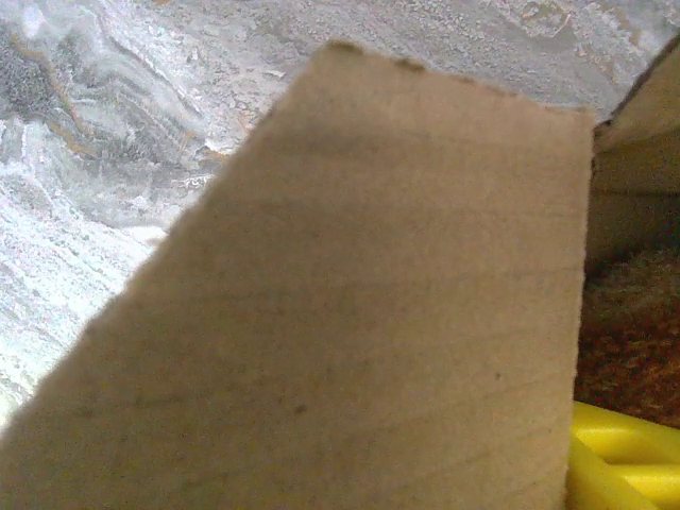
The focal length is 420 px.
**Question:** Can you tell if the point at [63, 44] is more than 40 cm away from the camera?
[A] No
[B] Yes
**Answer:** [A] No

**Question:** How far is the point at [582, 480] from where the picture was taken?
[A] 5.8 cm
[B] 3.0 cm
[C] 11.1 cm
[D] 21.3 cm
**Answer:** [A] 5.8 cm

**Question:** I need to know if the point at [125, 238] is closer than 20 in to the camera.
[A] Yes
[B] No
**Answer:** [A] Yes

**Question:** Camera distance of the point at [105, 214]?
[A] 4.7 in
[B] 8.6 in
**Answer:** [B] 8.6 in

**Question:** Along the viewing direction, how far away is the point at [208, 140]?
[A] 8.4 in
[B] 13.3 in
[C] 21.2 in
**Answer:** [A] 8.4 in

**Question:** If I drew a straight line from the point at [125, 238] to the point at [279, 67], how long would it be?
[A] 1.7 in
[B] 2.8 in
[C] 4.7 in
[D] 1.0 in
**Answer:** [C] 4.7 in

